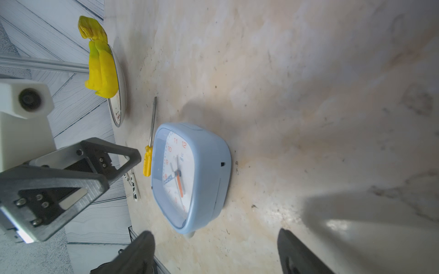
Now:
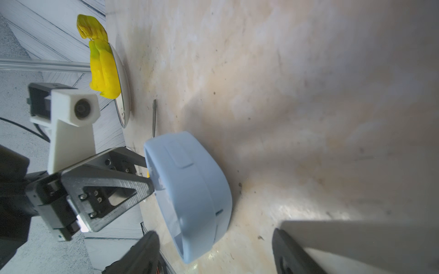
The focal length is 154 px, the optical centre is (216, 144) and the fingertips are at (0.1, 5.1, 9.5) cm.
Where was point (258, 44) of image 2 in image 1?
[253, 46]
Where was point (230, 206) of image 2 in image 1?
[228, 180]
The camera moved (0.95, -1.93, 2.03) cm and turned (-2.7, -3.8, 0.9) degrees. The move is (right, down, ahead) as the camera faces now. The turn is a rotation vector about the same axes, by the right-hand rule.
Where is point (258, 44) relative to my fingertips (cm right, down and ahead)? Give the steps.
In image 1: (253, 46)
Lens distortion: small, but non-square pixels can throw off triangulation
Estimated depth ≈ 8.1 cm
Right of the camera ≈ 2.2 cm
Down from the camera ≈ -5.0 cm
From the fingertips = (right, down, depth) - fingertips = (2.2, -5.0, 8.1) - (0.1, 5.1, 9.5) = (2.1, -10.1, -1.4) cm
Between the fingers? no
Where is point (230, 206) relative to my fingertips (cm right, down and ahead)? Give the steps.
In image 1: (228, 180)
Lens distortion: small
Corrected for the turn = (228, 180) rotated by (2.7, 3.8, -0.9) degrees = (239, 172)
Disparity in y = 172 - 206 = -34 px
Pixels from centre = 172 - 144 = 28 px
Depth = (focal length * move down - pixels from centre * move ahead) / disparity = (154 * (-1.93) - 28 * 2.03) / (-34) = (-297.22 - 56.84) / (-34) = -354.06 / (-34) = 10.4 cm
Right of the camera ≈ 0.9 cm
Down from the camera ≈ 3.9 cm
From the fingertips = (right, down, depth) - fingertips = (0.9, 3.9, 10.4) - (0.1, 5.1, 9.5) = (0.8, -1.2, 0.9) cm
Between the fingers? maybe
